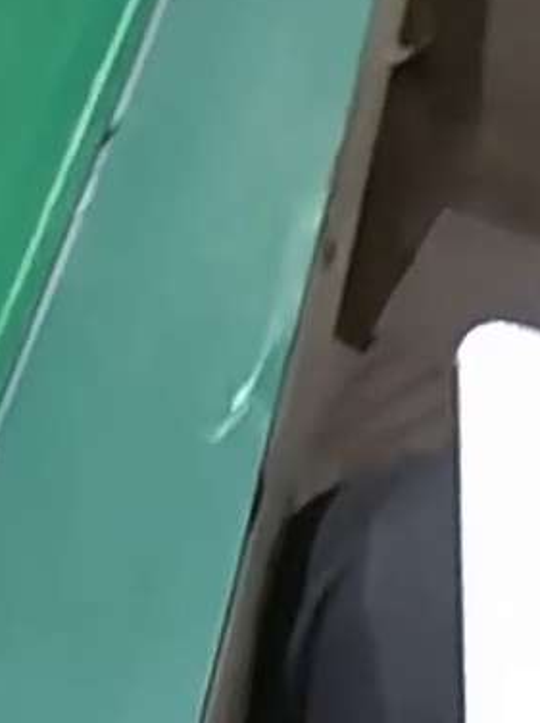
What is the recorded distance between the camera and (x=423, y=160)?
1.21 metres

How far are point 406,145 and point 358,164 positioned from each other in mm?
818

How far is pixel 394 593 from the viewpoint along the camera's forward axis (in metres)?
0.25

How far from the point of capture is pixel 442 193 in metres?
1.24

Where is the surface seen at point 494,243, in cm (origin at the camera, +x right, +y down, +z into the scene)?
(19.5, -10.3, 117.9)

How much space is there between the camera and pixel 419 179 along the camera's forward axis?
4.023ft

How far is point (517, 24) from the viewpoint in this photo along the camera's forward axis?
1.43 m

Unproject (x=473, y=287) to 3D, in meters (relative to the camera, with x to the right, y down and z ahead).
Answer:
(0.176, -0.065, 1.176)

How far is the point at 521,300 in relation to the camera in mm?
1189

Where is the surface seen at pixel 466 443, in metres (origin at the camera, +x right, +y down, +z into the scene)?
(0.035, 0.015, 0.245)

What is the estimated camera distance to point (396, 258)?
127.4 centimetres

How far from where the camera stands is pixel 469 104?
46.62 inches

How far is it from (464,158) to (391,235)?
102mm

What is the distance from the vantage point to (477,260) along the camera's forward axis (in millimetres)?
1179
